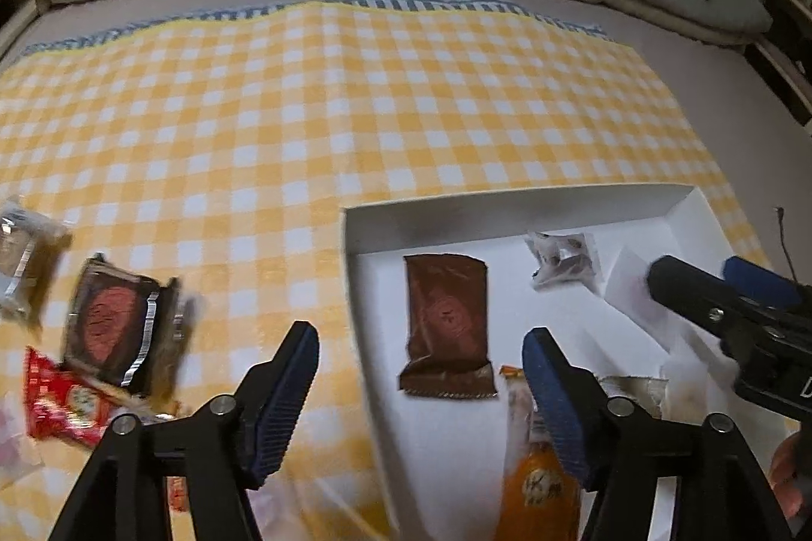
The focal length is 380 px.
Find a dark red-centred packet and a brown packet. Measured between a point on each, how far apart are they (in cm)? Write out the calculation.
Dark red-centred packet: at (111, 326), depth ≈ 14.0 cm
Brown packet: at (447, 326), depth ≈ 19.5 cm
Gap across the image ≈ 17.4 cm
Depth gap = 19.5 − 14.0 = 5.5 cm
Straight-line distance = √(gap across the image² + depth gap²) = √(17.4² + 5.5²) = 18.2 cm
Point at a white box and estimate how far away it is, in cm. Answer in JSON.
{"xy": [683, 206], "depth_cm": 25.8}
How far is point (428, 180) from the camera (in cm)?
25.4
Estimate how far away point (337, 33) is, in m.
0.320
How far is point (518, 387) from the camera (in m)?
0.187
